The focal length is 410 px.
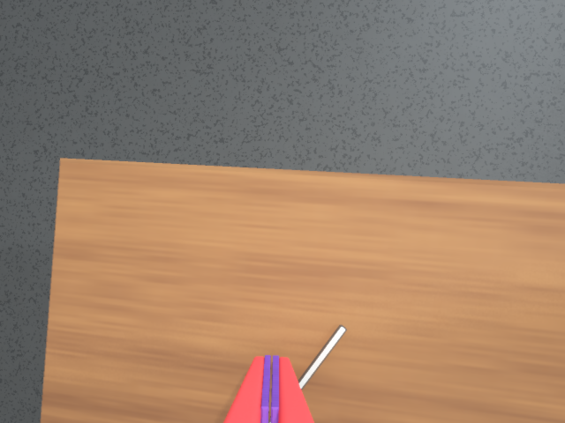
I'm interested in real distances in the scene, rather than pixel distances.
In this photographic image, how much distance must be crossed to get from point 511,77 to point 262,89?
0.443 meters

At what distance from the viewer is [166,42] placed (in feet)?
2.702

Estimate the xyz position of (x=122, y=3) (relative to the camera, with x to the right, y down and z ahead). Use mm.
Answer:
(-328, -427, 842)

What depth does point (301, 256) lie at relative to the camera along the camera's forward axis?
152mm

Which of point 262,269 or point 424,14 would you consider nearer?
point 262,269

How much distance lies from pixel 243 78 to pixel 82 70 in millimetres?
346

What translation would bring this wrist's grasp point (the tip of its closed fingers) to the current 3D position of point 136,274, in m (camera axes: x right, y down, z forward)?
(-0.054, -0.031, 0.012)

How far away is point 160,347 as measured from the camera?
0.161 meters

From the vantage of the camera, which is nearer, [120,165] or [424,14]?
[120,165]

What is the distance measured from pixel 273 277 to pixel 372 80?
0.678 meters

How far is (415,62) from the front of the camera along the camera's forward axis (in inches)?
29.23

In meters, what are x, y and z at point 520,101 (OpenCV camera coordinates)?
(0.412, -0.190, 0.712)

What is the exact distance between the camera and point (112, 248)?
165 mm

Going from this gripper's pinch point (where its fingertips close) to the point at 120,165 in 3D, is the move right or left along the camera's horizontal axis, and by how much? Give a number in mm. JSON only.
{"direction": "left", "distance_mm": 61}

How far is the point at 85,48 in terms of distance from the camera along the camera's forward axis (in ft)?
2.800

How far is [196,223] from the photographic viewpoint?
6.27 inches

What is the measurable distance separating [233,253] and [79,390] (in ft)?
0.280

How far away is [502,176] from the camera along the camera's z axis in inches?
28.12

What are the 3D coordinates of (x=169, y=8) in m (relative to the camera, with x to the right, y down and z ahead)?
(-0.225, -0.408, 0.824)

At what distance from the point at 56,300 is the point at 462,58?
76.1 centimetres

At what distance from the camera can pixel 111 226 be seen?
0.542 ft

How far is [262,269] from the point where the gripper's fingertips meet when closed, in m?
0.035

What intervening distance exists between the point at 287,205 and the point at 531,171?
27.60 inches

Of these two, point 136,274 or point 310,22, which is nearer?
point 136,274
